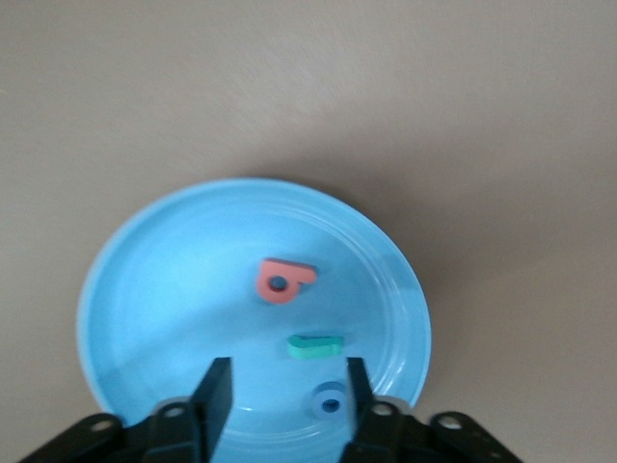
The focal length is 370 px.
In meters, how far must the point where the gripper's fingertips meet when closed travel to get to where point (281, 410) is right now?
0.10

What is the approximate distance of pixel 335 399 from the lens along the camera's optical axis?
24.0 centimetres

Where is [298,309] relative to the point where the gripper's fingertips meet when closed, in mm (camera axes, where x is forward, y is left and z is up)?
(64, -2, 17)

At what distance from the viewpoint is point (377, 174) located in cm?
21.6

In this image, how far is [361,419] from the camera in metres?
0.11

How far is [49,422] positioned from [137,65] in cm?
24.1

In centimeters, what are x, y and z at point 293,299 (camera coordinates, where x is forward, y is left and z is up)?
(22.7, 1.1, -3.9)

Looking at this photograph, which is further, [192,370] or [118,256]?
[192,370]

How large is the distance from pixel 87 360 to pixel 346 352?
0.497ft

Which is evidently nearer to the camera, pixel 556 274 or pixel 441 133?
pixel 441 133

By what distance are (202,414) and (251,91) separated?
0.16m

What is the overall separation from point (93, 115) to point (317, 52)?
0.418 feet

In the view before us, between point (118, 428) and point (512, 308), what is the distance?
0.23m

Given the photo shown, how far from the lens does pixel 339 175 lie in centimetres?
21.5

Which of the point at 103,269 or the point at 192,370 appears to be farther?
the point at 192,370

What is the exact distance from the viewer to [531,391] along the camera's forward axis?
0.834ft

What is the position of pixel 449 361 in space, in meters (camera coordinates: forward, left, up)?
(0.247, -0.092, -0.083)

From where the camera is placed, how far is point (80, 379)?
0.24 meters

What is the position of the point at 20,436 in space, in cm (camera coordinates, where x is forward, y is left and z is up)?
(25.4, 19.9, -13.7)

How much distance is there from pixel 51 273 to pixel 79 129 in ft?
0.29

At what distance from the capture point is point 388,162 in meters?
0.21

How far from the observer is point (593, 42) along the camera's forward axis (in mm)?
200

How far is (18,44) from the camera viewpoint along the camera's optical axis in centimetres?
19.5

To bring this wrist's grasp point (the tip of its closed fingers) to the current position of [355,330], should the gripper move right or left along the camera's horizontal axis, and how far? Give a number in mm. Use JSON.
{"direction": "right", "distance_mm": 37}

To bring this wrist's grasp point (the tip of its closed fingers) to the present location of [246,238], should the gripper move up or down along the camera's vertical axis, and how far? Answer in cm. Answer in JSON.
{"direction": "up", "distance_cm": 6.0}
